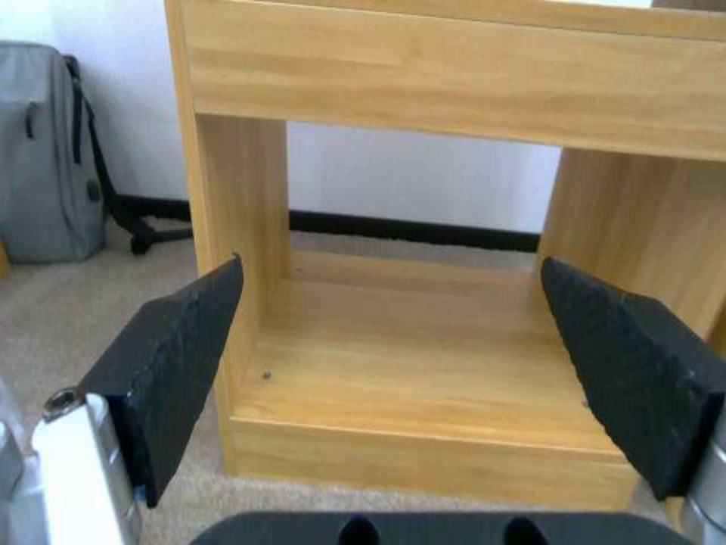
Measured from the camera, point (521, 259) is 1098 mm away.
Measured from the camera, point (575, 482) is 526 mm away.
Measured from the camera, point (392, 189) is 1064 mm away.
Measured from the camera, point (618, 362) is 92 mm away.
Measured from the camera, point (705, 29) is 310 mm away.
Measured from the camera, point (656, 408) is 82 mm away.
